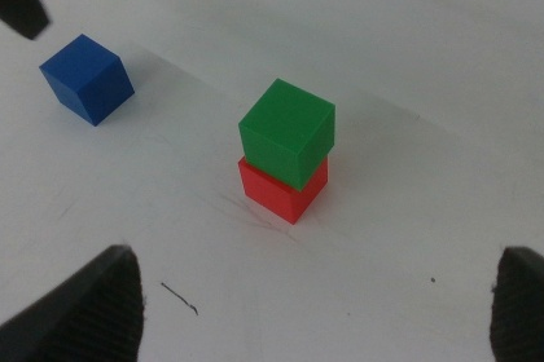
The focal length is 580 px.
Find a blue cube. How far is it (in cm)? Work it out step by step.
Position in the image: (84, 71)
Opposite edges: (63, 49), (115, 109)
Size in pixels = √((115 − 63)² + (109 − 49)²) = 79 px
Real size ≈ 6.9 cm
Distance from the camera = focal length × real size ÷ size in pixels = 580 × 6.9 ÷ 79 = 50.7 cm
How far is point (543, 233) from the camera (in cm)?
46.5
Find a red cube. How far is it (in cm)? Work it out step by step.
Position in the image: (285, 201)
Opposite edges: (245, 189), (320, 190)
Size in pixels = √((320 − 245)² + (190 − 189)²) = 75 px
Real size ≈ 6.2 cm
Distance from the camera = focal length × real size ÷ size in pixels = 580 × 6.2 ÷ 75 = 47.9 cm
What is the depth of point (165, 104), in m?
0.553
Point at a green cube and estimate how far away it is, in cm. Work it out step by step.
Position in the image: (285, 127)
Opposite edges: (265, 171), (309, 93)
Size in pixels = √((309 − 265)² + (171 − 93)²) = 90 px
Real size ≈ 6.8 cm
Distance from the camera = focal length × real size ÷ size in pixels = 580 × 6.8 ÷ 90 = 43.8 cm
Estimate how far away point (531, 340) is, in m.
0.101
